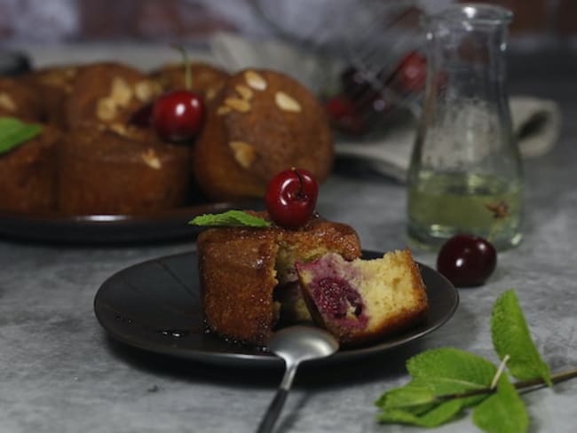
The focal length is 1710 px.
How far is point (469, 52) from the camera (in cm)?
88.8
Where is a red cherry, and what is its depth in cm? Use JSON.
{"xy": [291, 197], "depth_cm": 74.8}
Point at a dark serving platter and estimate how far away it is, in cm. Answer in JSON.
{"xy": [182, 328], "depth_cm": 74.2}
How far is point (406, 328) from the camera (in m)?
0.718
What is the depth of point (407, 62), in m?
1.091
